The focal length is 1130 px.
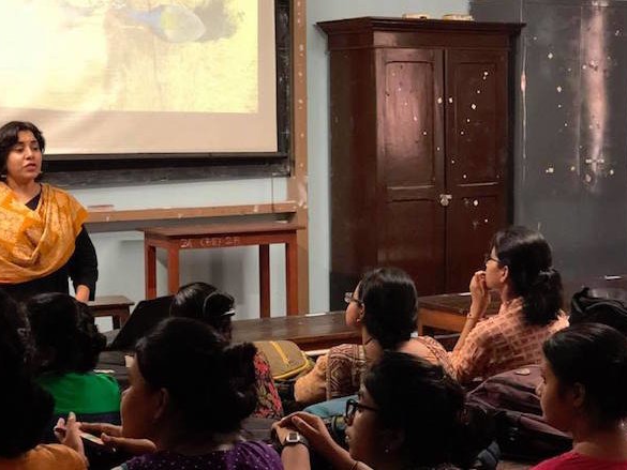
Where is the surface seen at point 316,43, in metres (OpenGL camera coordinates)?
(0.02, 1.11, -6.54)

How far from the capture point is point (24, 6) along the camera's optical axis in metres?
5.43

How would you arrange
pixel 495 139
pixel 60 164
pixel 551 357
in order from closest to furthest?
pixel 551 357, pixel 60 164, pixel 495 139

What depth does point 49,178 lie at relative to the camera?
567 centimetres

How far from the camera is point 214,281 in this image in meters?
6.34

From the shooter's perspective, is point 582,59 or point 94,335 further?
point 582,59

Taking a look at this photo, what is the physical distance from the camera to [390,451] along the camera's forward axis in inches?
73.2

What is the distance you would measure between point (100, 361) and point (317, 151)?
11.7 feet

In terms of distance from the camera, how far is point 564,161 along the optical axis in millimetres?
6955

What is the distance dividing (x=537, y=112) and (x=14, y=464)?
5625 mm

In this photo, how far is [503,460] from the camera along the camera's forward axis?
2.63m

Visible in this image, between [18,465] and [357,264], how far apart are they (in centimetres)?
491

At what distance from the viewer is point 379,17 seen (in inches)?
244

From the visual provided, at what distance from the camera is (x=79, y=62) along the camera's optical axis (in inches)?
223

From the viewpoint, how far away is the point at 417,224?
645cm

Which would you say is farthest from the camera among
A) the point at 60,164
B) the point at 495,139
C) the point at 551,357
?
the point at 495,139

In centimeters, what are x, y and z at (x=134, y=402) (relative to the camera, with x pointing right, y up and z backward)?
(-30, -28, -189)

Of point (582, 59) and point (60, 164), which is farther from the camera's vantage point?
point (582, 59)

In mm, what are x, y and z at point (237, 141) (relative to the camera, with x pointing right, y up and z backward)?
(-417, 511, -6216)

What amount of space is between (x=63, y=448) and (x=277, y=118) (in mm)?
4723

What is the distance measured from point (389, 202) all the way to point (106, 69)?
172 cm

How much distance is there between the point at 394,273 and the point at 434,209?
3.64 metres

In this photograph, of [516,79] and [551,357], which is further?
[516,79]
